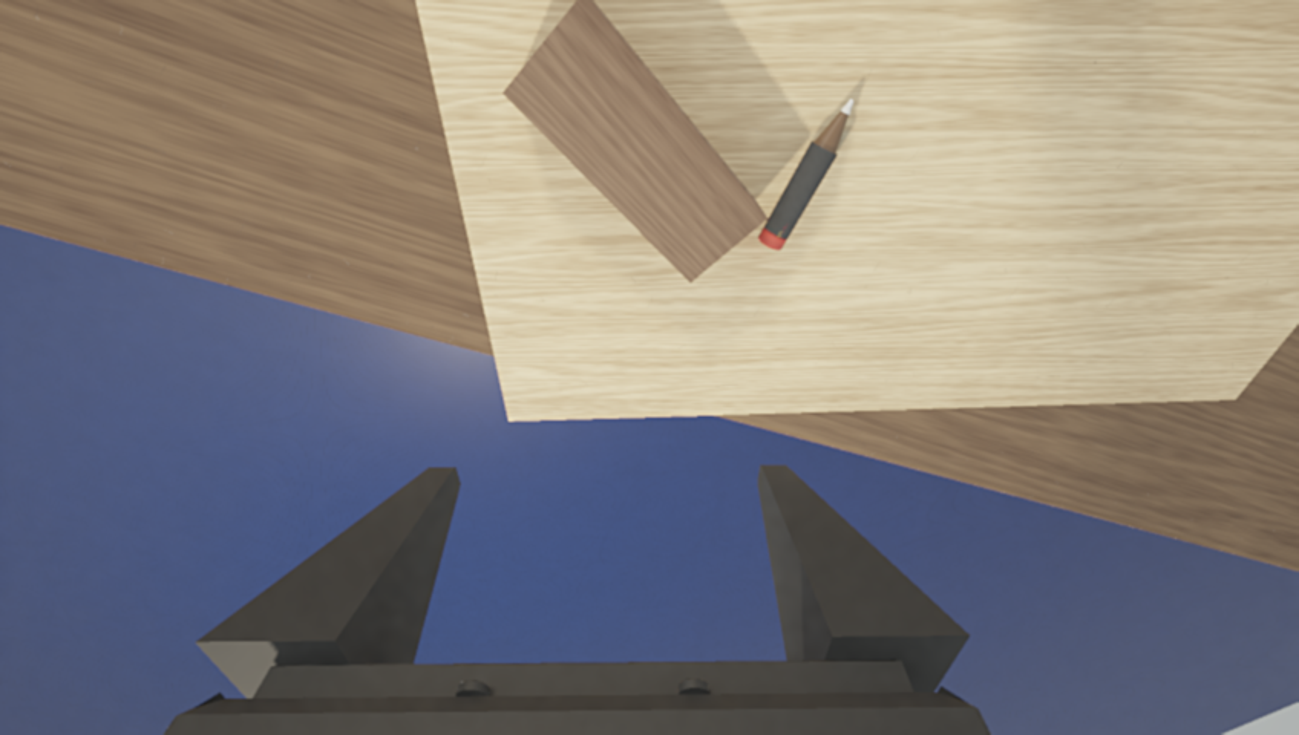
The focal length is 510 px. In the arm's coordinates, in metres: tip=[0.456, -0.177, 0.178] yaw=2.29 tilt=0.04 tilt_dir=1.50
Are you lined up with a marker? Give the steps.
Marker: at (804, 182)
Spot straight below the gripper: (620, 208)
Gap right in the image ≈ 0.105 m
Gap up in the image ≈ 0.018 m
Image right, in the arm's axes = (cos(yaw), sin(yaw)) = (cos(2.29), sin(2.29)) = (-0.659, 0.752)
Image up, in the arm's axes = (-sin(yaw), cos(yaw)) = (-0.752, -0.659)
Move = gap right * image right + gap up * image up = 0.105 * (-0.659, 0.752) + 0.018 * (-0.752, -0.659) = (-0.083, 0.067) m
Target = tip + move = (0.456, -0.177) + (-0.083, 0.067) = (0.373, -0.110) m
Distance to move = sqrt((-0.083)^2 + 0.067^2) = 0.107 m
Lined up (within 0.02 m)? 0.107 >= 0.02, so no
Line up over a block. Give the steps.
Block: at (633, 141)
Spot straight below the gripper: (620, 208)
Gap right in the image ≈ 0.008 m
Gap up in the image ≈ 0.044 m
Image right, in the arm's axes = (cos(yaw), sin(yaw)) = (cos(2.29), sin(2.29)) = (-0.659, 0.752)
Image up, in the arm's axes = (-sin(yaw), cos(yaw)) = (-0.752, -0.659)
Move = gap right * image right + gap up * image up = 0.008 * (-0.659, 0.752) + 0.044 * (-0.752, -0.659) = (-0.038, -0.023) m
Target = tip + move = (0.456, -0.177) + (-0.038, -0.023) = (0.418, -0.200) m
Distance to move = sqrt((-0.038)^2 + (-0.023)^2) = 0.044 m
Lined up already (within 0.02 m)? 0.044 >= 0.02, so no
